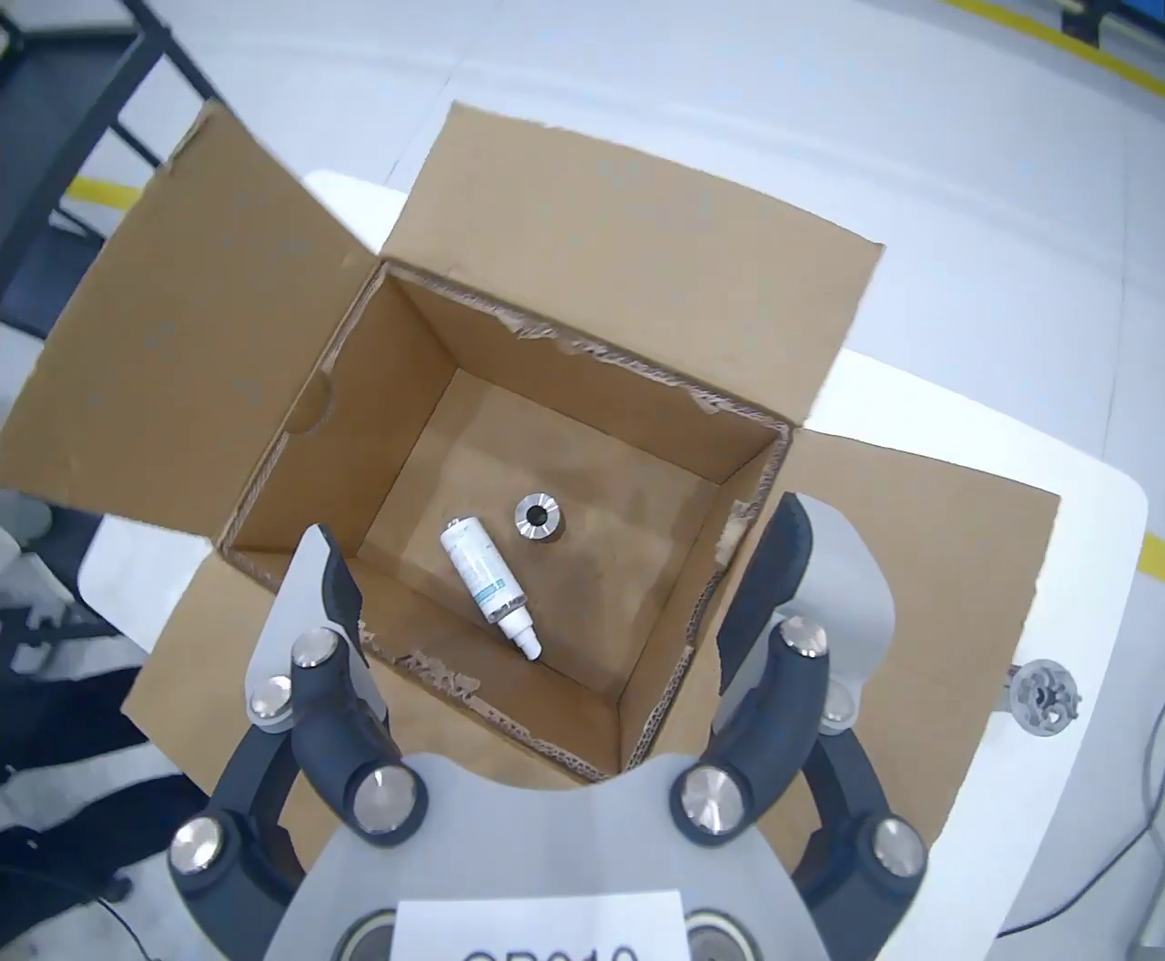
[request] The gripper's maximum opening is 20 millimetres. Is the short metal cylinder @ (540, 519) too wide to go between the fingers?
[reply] yep
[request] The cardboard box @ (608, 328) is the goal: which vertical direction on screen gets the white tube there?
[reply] up
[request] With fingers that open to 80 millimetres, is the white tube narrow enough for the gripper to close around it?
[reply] yep
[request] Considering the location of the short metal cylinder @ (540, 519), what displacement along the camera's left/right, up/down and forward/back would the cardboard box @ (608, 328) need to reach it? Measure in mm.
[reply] 51 to the left, 134 down and 105 forward
